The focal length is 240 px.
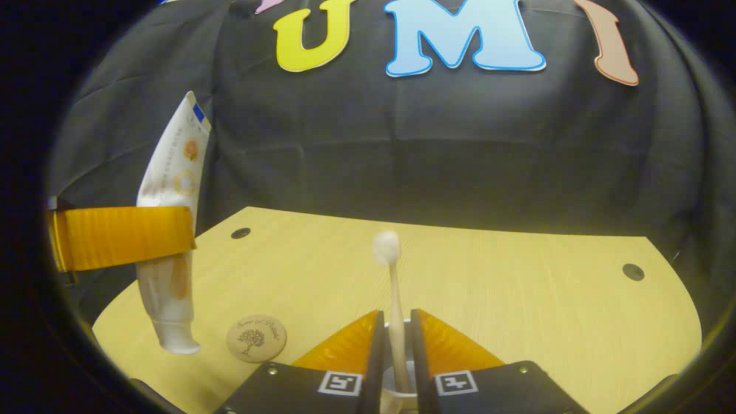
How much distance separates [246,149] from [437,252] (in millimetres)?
770

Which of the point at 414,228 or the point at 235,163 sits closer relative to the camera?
the point at 414,228

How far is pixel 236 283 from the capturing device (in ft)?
1.154

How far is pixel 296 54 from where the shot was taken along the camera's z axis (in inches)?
22.36

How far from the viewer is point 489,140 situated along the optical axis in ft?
1.410

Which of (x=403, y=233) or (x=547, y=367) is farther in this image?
(x=403, y=233)

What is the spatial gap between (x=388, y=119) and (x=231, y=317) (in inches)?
21.38

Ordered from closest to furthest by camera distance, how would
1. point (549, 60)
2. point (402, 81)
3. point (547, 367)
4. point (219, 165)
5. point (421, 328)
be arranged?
point (421, 328) → point (547, 367) → point (549, 60) → point (402, 81) → point (219, 165)

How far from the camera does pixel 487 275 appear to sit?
307mm

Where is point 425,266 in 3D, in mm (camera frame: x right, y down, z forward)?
(89, 106, 356)

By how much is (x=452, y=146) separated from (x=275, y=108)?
0.559 meters

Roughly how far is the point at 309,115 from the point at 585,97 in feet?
2.268

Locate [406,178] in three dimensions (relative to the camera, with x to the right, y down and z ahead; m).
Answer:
(0.089, -0.076, 0.551)

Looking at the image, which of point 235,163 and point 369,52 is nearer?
point 369,52

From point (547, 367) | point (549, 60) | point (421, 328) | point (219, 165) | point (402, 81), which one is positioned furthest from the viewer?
point (219, 165)

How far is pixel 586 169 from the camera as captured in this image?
0.339 meters

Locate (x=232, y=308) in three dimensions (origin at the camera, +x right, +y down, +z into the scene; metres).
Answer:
(-0.218, 0.172, 0.292)

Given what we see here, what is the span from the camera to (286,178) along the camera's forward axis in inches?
28.68

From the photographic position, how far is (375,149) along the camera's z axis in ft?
1.840

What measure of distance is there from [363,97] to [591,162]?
0.561 meters

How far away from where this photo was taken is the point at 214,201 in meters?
0.797

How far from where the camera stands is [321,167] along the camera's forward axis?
2.135 ft

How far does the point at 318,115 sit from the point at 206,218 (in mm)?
625
